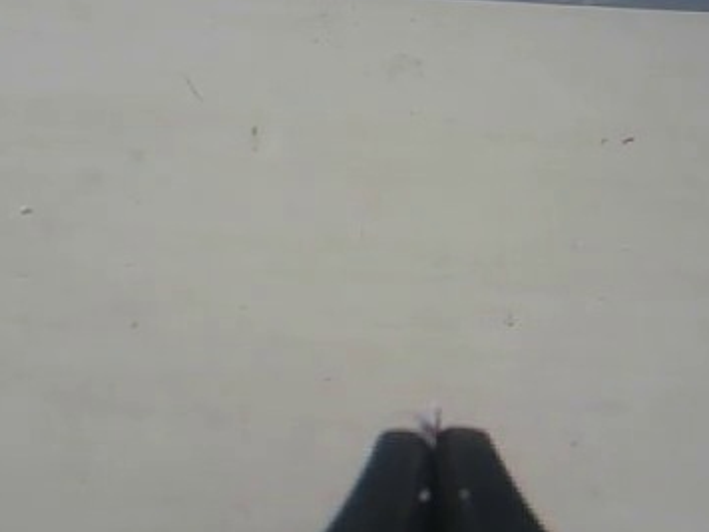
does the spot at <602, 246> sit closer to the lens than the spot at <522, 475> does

No.

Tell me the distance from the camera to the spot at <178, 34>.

About 0.594 metres.

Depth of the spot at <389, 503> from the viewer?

About 0.096 metres.

